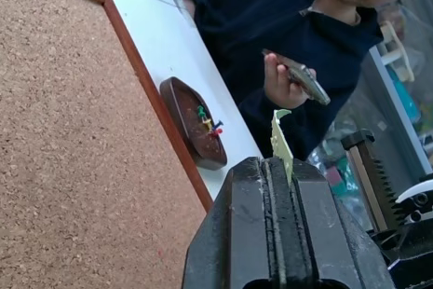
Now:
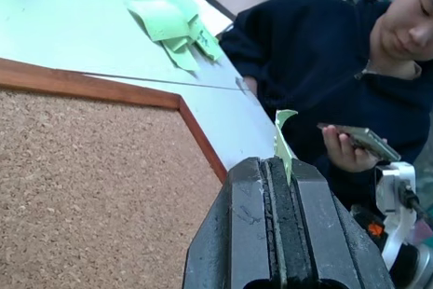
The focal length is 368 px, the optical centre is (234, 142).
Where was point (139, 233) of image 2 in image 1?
[39, 127]
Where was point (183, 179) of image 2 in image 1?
[102, 80]
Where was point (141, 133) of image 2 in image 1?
[51, 16]
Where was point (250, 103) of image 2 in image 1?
[186, 24]
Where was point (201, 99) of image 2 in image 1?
[132, 3]
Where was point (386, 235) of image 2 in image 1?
hidden
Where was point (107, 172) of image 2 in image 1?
[0, 47]
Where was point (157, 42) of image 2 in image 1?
out of view
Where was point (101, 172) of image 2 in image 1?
out of view
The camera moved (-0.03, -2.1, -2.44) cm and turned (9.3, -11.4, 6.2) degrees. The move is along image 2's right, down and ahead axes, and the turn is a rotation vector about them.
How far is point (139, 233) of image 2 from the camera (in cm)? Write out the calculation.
In image 1: (39, 127)
Lens distortion: small
Without the rotation = (39, 127) rotated by (-9.3, 11.4, -6.2) degrees = (126, 202)
Parallax in y = 202 - 233 = -31 px
Pixels from centre = 202 - 142 = 60 px
Depth = (focal length * move down - pixels from centre * move ahead) / parallax = (368 * (-2.1) - 60 * (-2.44)) / (-31) = (-772.8 - (-146.4)) / (-31) = -626.4 / (-31) = 20.2 cm
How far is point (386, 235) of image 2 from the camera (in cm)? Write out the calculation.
In image 1: hidden, so can't triangulate
Depth by eye ≈ 39.0 cm
